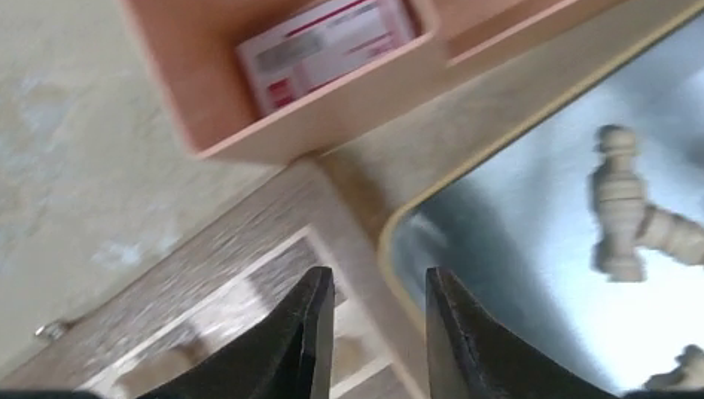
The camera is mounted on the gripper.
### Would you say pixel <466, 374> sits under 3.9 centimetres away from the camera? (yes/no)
no

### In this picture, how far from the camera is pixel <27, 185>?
approximately 31.5 centimetres

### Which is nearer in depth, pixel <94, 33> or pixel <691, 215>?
pixel <691, 215>

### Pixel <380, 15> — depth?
approximately 25.7 centimetres

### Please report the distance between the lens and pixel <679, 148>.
approximately 24.4 centimetres

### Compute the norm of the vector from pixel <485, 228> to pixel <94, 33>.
approximately 20.0 centimetres

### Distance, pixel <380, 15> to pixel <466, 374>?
approximately 19.8 centimetres

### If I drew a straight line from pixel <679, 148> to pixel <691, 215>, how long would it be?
approximately 2.6 centimetres

